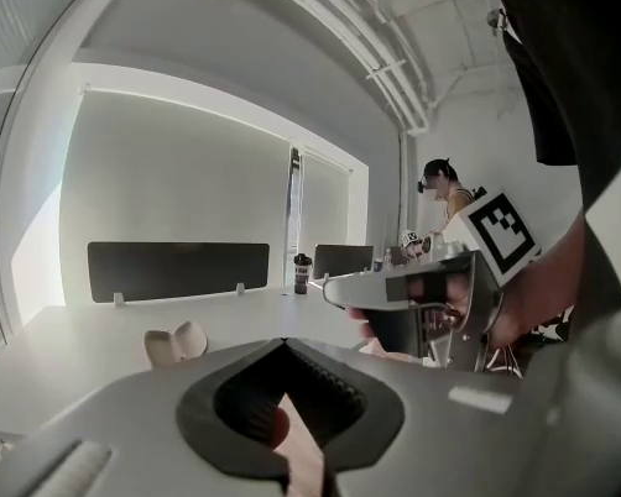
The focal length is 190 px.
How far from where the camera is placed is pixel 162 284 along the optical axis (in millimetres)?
595

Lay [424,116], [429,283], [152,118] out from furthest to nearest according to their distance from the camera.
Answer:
[424,116]
[152,118]
[429,283]

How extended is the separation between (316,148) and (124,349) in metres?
1.600

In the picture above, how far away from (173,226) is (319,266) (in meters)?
0.894

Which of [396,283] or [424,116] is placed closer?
[396,283]

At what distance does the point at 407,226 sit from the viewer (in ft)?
8.465

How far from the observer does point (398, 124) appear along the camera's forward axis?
7.904 ft

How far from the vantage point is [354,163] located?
5.536ft

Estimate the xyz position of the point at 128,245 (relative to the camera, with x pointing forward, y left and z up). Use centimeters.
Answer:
(48.9, 65.1, 1.5)

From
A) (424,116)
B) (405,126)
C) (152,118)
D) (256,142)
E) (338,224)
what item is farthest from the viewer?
(405,126)

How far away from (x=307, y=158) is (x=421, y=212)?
2088 millimetres

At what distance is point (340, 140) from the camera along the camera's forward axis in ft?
4.642

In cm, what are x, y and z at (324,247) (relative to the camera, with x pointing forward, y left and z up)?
(124.7, -9.5, 0.4)

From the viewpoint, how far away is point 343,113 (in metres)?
1.447

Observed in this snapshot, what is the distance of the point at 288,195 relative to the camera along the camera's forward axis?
1.272 metres

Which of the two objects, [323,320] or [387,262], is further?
[387,262]

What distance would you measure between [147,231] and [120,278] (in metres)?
0.272

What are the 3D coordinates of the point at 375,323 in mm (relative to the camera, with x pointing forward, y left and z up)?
(175, -65, -73)

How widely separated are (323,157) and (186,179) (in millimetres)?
1108

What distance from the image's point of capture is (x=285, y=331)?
573 millimetres

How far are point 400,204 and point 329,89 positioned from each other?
182.9 centimetres

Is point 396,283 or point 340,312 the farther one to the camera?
point 340,312

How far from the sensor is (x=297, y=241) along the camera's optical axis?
1.388 meters
